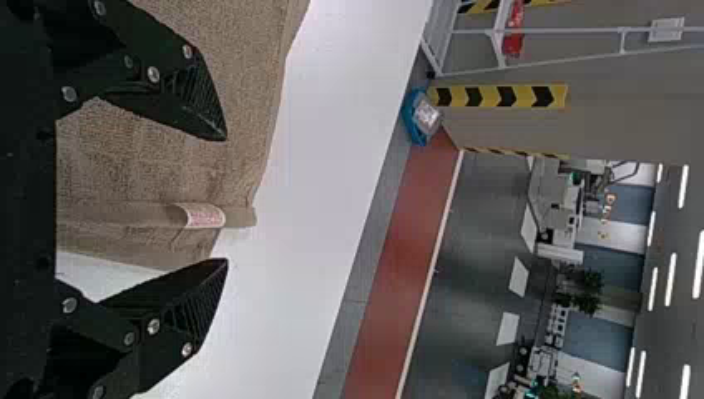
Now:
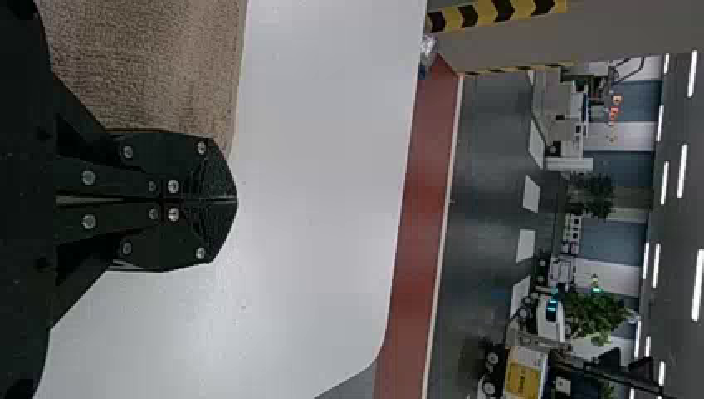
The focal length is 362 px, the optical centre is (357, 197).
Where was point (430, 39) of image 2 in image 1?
[435, 111]
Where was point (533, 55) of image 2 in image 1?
[533, 143]
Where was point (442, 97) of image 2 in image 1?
[440, 167]
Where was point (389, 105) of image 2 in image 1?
[351, 159]
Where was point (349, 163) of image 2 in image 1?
[292, 209]
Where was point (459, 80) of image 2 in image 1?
[459, 153]
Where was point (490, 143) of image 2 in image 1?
[483, 219]
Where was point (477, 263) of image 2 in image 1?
[454, 340]
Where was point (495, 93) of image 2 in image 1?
[493, 172]
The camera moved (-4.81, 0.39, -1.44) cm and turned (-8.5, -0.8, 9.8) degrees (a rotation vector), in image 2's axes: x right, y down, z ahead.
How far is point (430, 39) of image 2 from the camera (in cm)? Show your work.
Match in image 1: (435, 111)
Lens distortion: small
Corrected for the turn = (435, 111) rotated by (8.5, 0.8, -9.8) degrees = (423, 38)
Shift in x = 423 − 430 = -7 px, too small to triangulate
Depth by eye ≈ 203.2 cm
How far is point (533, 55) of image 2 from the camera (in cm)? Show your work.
Match in image 1: (533, 143)
Lens distortion: small
Corrected for the turn = (533, 143) rotated by (8.5, 0.8, -9.8) degrees = (530, 55)
Shift in x = 530 − 533 = -3 px, too small to triangulate
Depth by eye ≈ 233.8 cm
